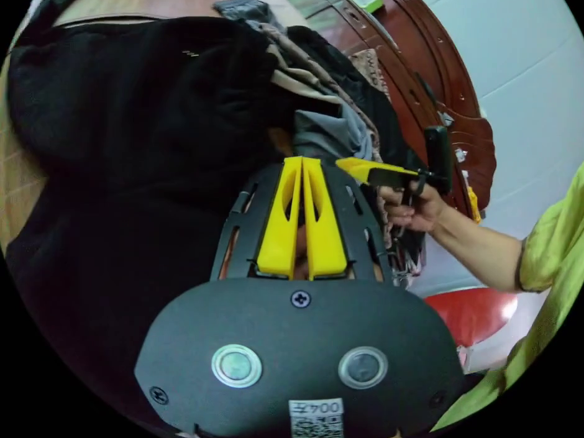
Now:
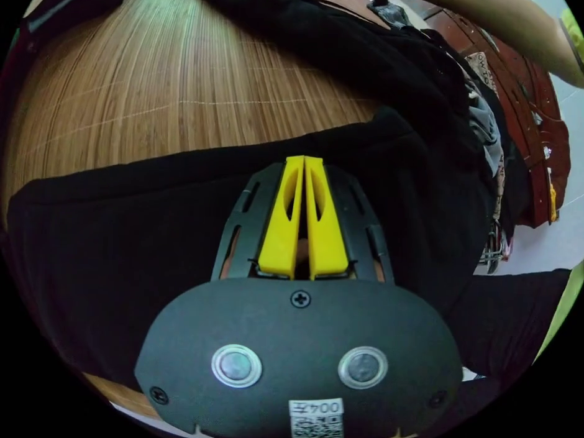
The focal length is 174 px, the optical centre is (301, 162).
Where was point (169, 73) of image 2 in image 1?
out of view
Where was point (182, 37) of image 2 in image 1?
out of view
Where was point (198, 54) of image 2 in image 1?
out of view
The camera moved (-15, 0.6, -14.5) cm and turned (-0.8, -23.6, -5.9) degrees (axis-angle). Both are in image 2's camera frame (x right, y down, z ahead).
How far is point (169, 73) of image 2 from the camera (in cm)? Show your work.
In image 1: out of view, so can't triangulate
Depth by eye ≈ 21.3 cm
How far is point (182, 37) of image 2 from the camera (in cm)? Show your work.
In image 1: out of view, so can't triangulate
Depth by eye ≈ 24.0 cm
